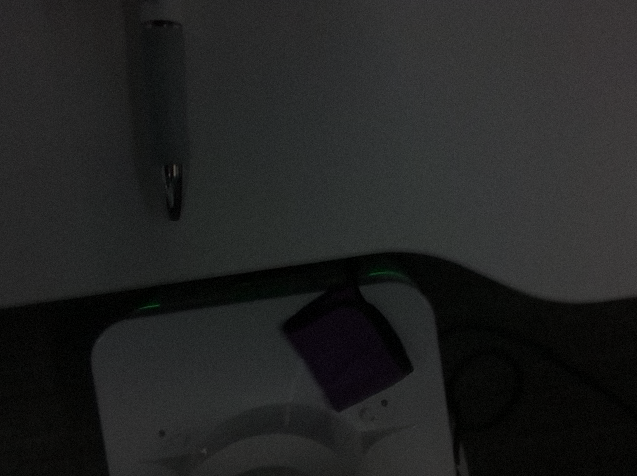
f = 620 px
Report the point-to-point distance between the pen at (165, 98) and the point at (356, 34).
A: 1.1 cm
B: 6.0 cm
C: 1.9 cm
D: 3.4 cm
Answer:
B
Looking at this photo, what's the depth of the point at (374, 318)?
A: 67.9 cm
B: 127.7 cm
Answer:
A
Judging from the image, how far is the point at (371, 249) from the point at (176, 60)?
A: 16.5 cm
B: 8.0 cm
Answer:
B
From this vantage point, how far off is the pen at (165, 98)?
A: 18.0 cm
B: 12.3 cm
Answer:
A
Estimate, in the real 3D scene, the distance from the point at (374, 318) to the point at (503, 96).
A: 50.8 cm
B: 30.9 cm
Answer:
A
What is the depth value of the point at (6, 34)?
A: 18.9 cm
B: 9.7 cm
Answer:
A
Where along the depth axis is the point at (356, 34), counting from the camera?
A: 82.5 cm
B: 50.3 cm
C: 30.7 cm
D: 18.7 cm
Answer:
D
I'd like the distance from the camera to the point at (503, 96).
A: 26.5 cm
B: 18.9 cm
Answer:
B
